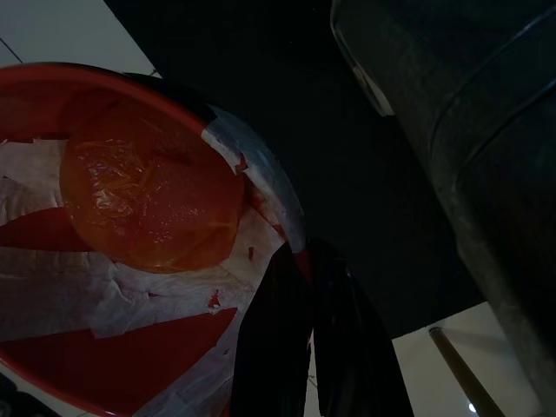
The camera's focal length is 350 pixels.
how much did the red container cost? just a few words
can't tell from the photo
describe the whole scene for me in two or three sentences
it's a dim view looking down at a round red container on the left, with pale strips of tape or plastic across it and a shiny orange bundle inside. dark gripper fingers reach up from the bottom edge near its rim. to the right there's a dark surface and a big dark object, with some pale flooring or tiles showing at the corners.
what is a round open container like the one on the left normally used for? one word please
holding
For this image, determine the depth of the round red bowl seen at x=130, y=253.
The distance from the camera to the round red bowl seen at x=130, y=253 is 14 centimetres.
